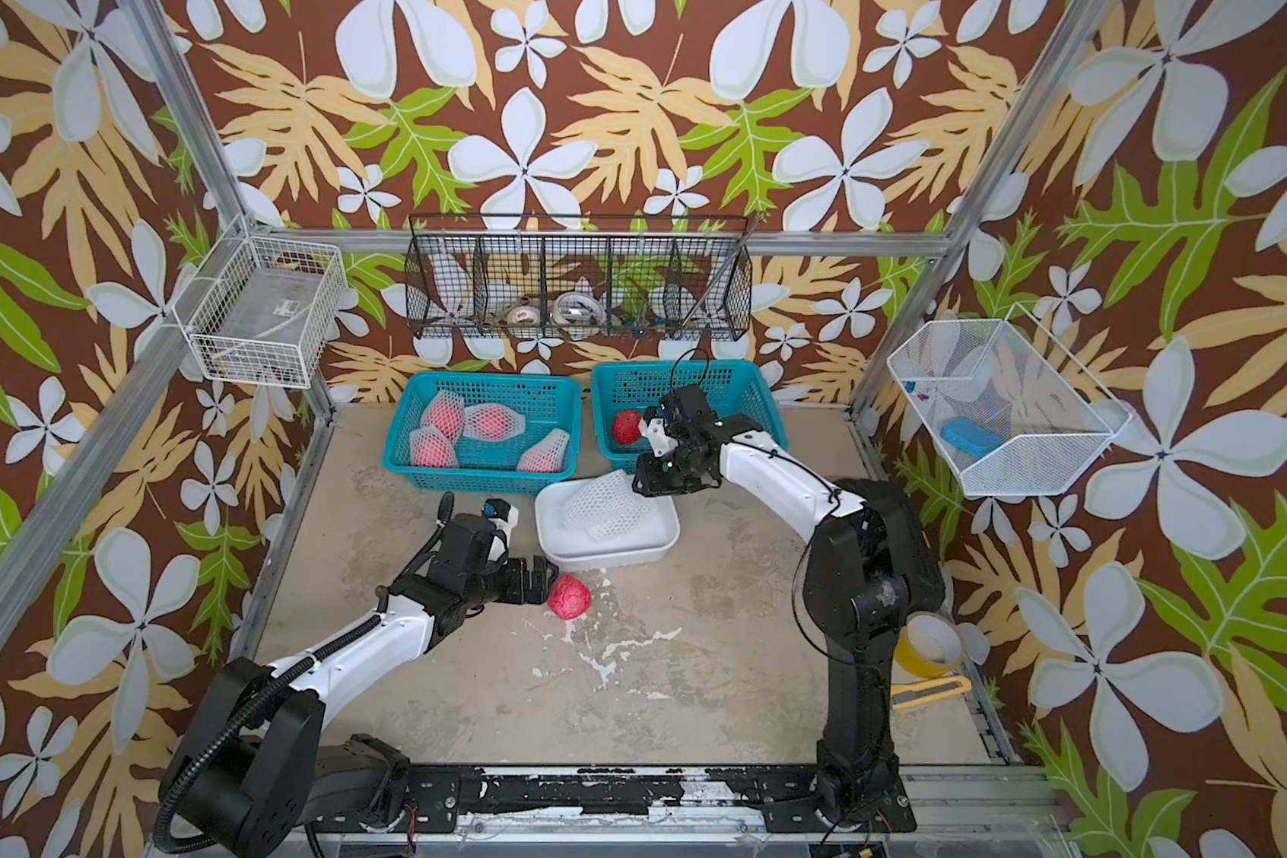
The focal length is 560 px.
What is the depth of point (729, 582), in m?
0.970
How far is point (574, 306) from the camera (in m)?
1.009
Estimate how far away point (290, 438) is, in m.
1.124
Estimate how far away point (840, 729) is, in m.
0.642
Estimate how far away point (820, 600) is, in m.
0.572
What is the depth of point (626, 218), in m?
0.949
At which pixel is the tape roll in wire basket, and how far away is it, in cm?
(523, 316), 97.6 cm
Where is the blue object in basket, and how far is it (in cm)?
(970, 436), 81.6 cm
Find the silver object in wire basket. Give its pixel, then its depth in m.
(576, 310), 0.984 m
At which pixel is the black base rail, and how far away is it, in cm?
(788, 802), 75.4 cm
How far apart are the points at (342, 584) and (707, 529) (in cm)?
66.6
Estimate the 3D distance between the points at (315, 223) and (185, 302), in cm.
25.5
